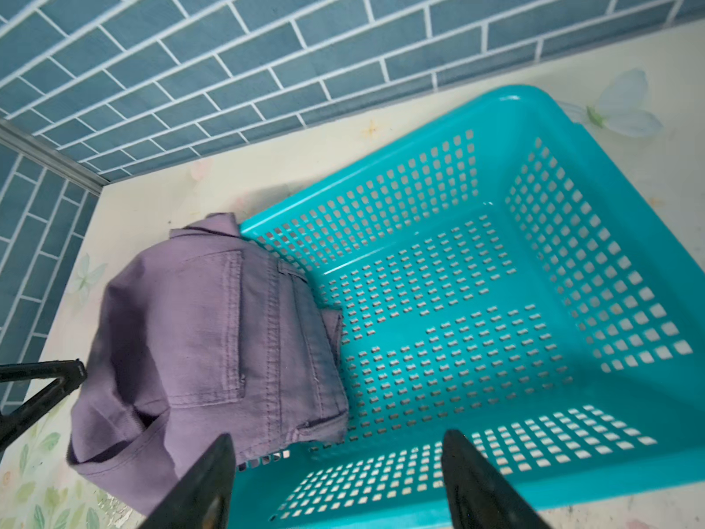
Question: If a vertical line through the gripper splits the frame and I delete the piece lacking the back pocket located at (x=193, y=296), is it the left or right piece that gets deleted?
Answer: right

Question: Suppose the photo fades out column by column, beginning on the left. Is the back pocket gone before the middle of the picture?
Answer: yes

